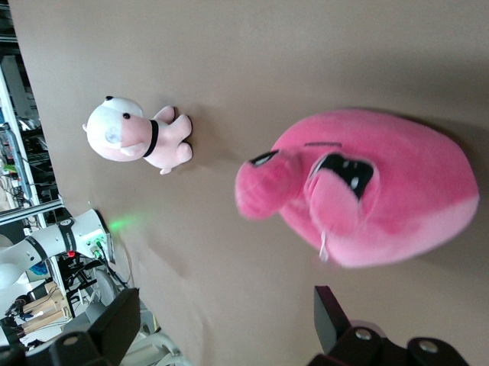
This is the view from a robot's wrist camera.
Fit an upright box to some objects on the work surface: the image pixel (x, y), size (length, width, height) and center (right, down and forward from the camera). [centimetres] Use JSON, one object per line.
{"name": "pink plush toy", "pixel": [364, 188], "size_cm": [13.6, 12.6, 18.2], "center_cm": [10.5, -0.2, 25.7]}

